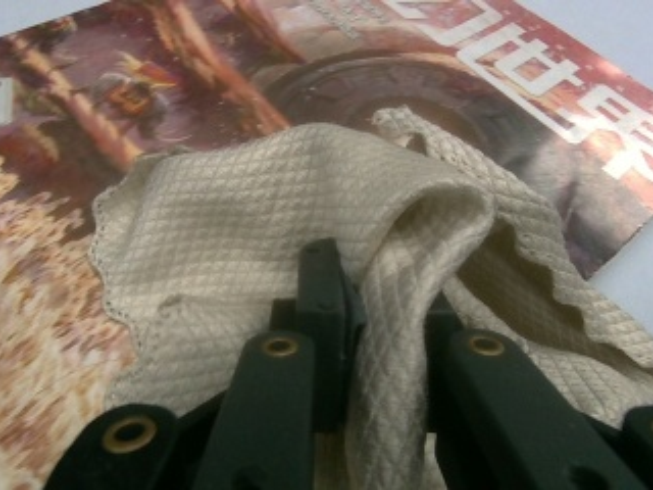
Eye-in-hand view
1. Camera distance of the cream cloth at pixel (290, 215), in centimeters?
Approx. 9.6cm.
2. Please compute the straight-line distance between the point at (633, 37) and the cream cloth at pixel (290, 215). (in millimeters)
Approx. 206mm.
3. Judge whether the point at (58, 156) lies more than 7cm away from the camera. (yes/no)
Yes.
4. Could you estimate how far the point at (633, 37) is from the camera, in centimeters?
Approx. 20.7cm.
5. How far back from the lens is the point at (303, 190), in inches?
Approx. 3.8in.
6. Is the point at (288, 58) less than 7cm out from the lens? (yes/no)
No.
